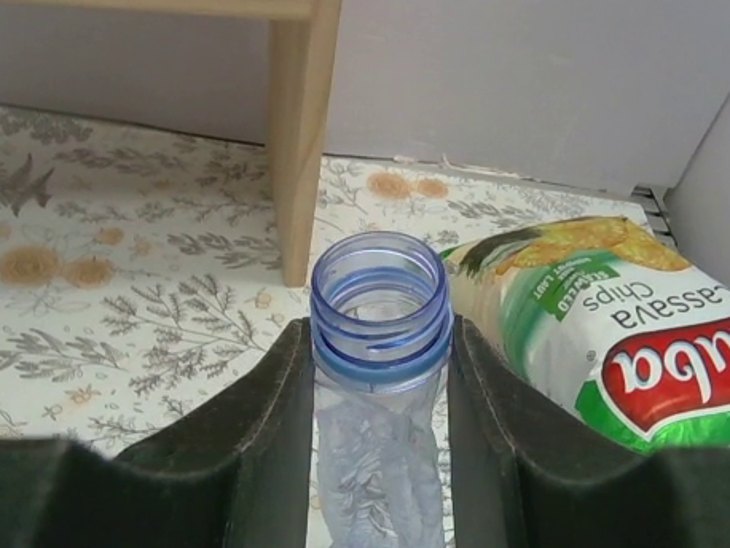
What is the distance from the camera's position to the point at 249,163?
0.554 metres

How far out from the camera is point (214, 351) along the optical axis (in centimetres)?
40.8

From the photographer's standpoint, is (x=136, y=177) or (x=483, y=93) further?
(x=483, y=93)

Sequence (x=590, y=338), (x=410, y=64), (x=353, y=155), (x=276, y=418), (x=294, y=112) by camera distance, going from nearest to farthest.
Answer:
1. (x=276, y=418)
2. (x=590, y=338)
3. (x=294, y=112)
4. (x=410, y=64)
5. (x=353, y=155)

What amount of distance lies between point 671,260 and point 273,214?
29.8 centimetres

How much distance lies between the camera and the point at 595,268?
36.5cm

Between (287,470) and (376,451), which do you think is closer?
(287,470)

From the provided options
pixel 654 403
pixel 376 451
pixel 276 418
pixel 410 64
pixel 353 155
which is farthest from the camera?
pixel 353 155

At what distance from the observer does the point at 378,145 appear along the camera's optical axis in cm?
61.0

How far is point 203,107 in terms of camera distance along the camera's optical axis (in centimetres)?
57.8

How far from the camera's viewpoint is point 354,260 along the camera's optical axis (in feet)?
0.434

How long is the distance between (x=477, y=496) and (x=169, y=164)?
1.631 feet

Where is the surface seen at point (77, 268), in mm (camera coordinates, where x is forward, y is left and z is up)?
(439, 198, 4)

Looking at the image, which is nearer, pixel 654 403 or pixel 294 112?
pixel 654 403

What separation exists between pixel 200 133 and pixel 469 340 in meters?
0.522

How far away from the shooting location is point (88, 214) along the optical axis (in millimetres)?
478

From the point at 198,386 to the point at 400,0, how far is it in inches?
13.69

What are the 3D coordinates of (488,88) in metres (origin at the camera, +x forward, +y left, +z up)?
(0.568, -0.114, 0.171)

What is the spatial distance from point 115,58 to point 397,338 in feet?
1.680

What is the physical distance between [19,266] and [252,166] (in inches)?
7.92

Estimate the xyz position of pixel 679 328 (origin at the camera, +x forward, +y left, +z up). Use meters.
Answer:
(0.322, -0.165, -0.029)

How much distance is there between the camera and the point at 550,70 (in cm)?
55.4

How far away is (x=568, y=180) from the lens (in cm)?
63.6
